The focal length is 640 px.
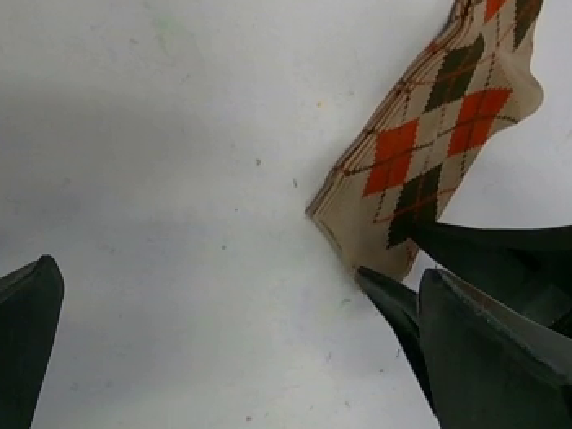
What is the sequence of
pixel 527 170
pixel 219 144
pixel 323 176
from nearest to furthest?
1. pixel 219 144
2. pixel 323 176
3. pixel 527 170

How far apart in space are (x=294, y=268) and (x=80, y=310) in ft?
0.360

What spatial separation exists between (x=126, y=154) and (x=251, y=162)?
6.1 centimetres

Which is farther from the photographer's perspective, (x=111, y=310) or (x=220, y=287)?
(x=220, y=287)

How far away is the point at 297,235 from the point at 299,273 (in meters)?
0.019

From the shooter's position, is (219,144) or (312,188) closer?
(219,144)

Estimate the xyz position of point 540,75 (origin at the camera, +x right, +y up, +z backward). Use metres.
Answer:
(0.171, 0.093, -0.432)

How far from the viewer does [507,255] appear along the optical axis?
270 millimetres

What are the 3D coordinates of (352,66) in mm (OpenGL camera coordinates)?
(32, 72, -308)

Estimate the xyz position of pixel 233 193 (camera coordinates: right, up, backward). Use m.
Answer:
(-0.023, 0.009, -0.275)

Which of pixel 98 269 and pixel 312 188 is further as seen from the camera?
pixel 312 188

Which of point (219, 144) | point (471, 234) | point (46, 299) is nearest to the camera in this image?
point (46, 299)

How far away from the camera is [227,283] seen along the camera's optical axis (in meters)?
0.284

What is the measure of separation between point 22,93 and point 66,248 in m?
0.057

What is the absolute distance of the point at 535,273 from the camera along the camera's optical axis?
10.26 inches

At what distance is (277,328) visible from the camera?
31.2 cm

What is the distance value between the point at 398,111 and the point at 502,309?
0.216 m

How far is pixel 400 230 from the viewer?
343mm

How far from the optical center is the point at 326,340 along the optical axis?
1.114ft

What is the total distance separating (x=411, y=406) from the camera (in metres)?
0.412

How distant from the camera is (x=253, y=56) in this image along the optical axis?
26.6 cm

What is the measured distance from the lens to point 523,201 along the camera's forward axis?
456 millimetres

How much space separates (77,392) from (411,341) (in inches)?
5.78
